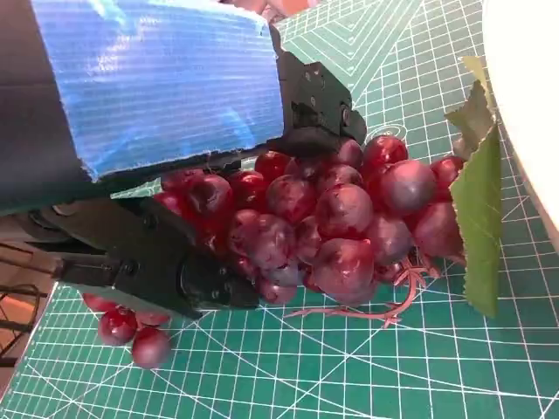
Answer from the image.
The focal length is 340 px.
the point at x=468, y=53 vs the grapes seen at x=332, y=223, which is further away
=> point at x=468, y=53
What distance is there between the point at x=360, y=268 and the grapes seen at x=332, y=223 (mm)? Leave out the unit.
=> 16
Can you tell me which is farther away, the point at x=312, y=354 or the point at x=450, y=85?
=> point at x=450, y=85
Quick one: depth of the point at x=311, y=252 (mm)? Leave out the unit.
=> 111
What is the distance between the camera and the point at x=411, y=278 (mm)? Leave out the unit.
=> 130
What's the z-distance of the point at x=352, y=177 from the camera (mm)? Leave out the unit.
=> 116
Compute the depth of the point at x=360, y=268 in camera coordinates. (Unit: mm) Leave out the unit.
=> 102
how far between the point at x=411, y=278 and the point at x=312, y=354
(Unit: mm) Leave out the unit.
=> 49
